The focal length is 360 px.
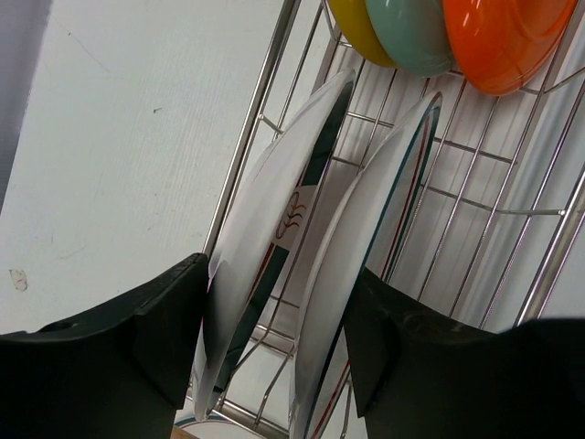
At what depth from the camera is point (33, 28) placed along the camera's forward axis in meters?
0.410

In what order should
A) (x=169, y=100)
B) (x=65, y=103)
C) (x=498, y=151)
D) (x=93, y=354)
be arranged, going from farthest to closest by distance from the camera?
1. (x=65, y=103)
2. (x=169, y=100)
3. (x=498, y=151)
4. (x=93, y=354)

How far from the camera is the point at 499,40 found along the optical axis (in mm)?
202

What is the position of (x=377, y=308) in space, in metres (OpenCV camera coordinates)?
(0.023, 0.021, 0.089)

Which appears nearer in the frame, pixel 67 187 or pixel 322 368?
pixel 322 368

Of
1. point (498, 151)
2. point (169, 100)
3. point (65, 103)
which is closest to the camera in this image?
point (498, 151)

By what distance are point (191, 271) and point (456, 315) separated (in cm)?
26.8

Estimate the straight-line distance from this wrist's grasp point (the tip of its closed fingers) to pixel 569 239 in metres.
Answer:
0.143

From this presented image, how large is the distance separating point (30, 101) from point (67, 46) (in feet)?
0.261

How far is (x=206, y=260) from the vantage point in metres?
0.145

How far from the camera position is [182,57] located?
14.57 inches

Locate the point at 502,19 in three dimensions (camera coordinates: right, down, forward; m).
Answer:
(0.119, -0.112, 0.195)

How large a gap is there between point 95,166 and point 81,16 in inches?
6.72

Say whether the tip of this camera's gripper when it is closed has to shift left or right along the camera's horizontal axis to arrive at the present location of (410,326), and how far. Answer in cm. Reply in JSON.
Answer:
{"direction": "right", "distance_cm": 3.2}

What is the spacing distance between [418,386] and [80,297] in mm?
433

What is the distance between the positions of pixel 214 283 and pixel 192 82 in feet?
0.976

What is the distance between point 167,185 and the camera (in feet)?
1.236

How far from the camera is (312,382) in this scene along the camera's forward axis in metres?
0.119

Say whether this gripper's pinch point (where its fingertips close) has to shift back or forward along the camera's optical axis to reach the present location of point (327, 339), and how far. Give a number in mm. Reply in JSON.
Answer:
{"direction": "back", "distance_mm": 35}

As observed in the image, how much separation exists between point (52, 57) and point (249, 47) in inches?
9.44

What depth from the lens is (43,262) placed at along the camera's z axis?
41.7cm

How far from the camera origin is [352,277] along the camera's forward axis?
0.112 meters

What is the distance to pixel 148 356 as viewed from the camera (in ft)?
0.288

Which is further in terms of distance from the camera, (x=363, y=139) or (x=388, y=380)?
(x=363, y=139)

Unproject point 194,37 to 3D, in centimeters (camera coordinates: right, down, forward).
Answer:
(-9.4, -19.1, 36.7)

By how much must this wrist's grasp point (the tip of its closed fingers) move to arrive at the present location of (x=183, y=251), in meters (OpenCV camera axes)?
(-0.101, 0.012, 0.224)

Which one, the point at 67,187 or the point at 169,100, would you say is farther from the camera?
the point at 67,187
